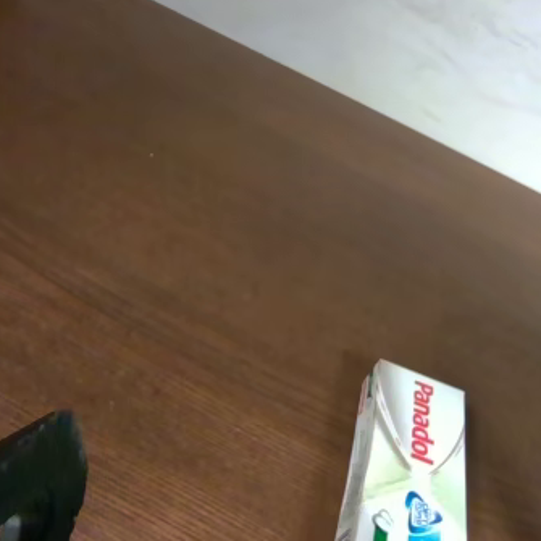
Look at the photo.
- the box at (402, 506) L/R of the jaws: Right.
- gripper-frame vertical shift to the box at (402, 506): Down: 12 cm.
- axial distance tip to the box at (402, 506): 8 cm.
